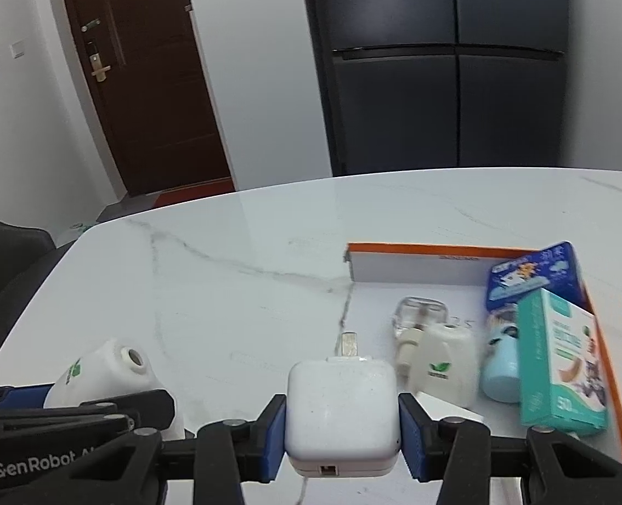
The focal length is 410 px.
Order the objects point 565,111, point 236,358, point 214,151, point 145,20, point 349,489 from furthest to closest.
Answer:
1. point 214,151
2. point 145,20
3. point 565,111
4. point 236,358
5. point 349,489

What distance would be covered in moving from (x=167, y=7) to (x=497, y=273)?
2.21 m

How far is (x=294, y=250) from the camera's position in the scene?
50.2 cm

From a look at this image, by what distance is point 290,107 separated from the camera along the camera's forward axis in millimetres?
1280

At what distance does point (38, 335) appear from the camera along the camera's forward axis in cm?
46.0

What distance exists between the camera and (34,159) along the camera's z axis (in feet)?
5.72

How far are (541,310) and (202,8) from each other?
1.26m

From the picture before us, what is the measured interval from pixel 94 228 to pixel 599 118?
1437mm

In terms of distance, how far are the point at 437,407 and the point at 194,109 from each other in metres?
2.26

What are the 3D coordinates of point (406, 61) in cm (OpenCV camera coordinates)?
(29.1, -62.0, 118.8)

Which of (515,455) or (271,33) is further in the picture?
(271,33)

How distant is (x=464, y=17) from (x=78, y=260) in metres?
1.24

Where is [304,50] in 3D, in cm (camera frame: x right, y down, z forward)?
(-3.0, -63.2, 116.9)

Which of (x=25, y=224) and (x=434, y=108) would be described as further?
(x=25, y=224)

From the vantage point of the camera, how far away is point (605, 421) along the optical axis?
0.22 metres

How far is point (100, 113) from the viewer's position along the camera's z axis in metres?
2.19

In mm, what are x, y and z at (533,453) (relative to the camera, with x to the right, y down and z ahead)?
(48, 42, 71)

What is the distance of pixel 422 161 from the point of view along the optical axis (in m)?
1.40

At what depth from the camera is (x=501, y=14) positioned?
105.4cm

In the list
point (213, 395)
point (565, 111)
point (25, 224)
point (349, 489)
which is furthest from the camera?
point (25, 224)

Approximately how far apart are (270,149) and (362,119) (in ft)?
1.06

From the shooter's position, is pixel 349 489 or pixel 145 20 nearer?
pixel 349 489

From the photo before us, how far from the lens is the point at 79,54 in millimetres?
1954
